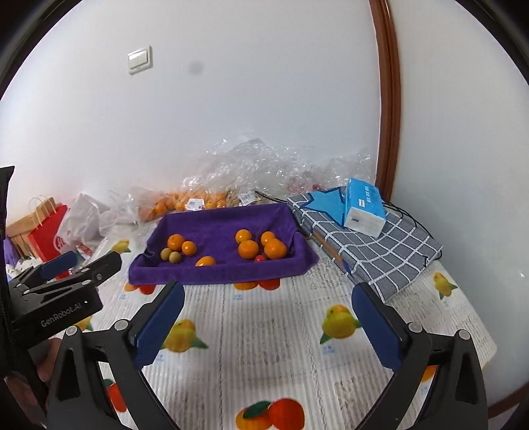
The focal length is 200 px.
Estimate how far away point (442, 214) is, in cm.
42.5
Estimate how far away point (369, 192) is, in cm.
45.1
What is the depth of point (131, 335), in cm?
6.1
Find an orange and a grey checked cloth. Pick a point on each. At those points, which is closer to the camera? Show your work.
Orange: pixel (248, 248), depth ≈ 39.1 cm
Grey checked cloth: pixel (386, 262), depth ≈ 34.0 cm
Comparison: 34.0 < 39.1
Answer: grey checked cloth
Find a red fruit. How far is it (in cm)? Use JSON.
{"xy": [272, 284], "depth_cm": 35.3}
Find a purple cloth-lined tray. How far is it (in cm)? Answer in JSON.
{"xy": [212, 230], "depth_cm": 49.0}
